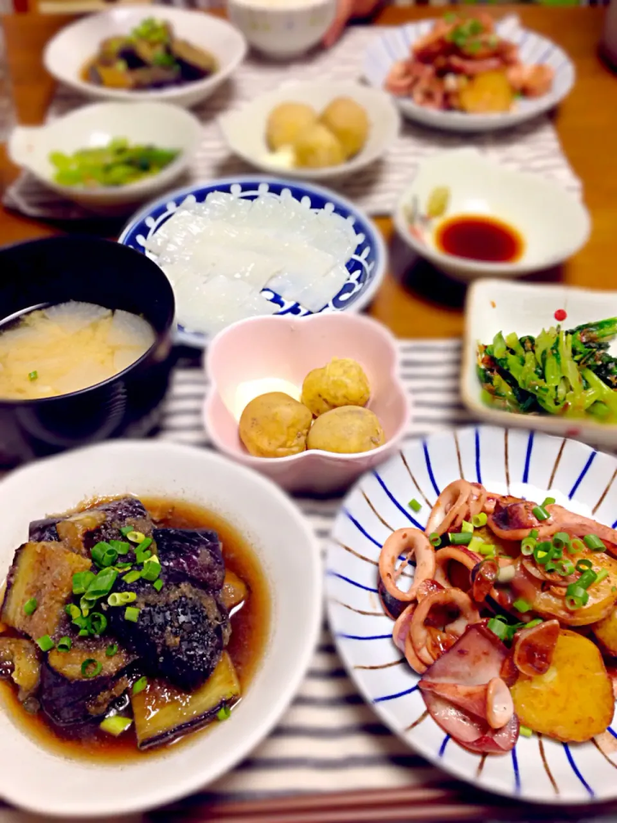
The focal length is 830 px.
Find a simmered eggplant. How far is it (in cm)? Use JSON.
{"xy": [173, 631], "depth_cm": 40.0}
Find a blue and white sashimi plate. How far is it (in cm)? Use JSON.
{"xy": [281, 189], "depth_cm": 52.1}
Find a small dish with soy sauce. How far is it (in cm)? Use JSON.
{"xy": [488, 217], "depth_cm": 64.9}
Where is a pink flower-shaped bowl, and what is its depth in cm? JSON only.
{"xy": [293, 366], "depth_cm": 45.9}
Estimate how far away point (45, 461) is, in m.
0.438
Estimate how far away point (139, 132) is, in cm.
71.7
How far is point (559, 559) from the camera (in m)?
0.451
